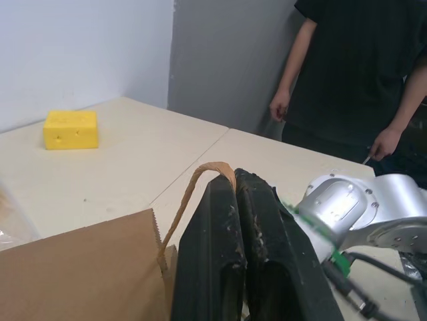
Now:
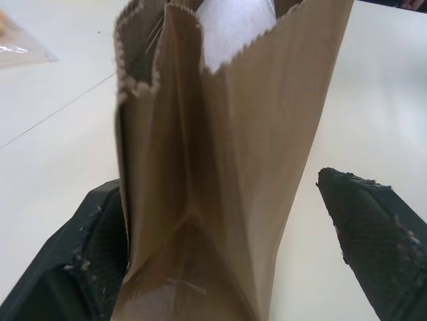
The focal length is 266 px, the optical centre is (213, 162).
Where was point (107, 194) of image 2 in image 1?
on the gripper
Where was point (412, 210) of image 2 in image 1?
on the gripper
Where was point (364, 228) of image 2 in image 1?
on the gripper
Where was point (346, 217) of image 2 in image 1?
on the gripper
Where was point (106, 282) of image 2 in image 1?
on the gripper
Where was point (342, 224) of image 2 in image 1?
on the gripper
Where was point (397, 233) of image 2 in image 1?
on the gripper
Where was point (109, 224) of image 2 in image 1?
on the gripper
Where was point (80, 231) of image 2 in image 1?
on the gripper
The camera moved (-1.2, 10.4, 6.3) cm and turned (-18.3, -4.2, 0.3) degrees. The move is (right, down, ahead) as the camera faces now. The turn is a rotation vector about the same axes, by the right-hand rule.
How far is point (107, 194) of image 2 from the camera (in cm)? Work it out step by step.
Match in image 1: it moves with the camera, so can't triangulate
Depth by eye: about 7.1 cm
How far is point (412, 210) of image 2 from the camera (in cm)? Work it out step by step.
Match in image 1: it moves with the camera, so can't triangulate
Depth by eye: about 6.5 cm
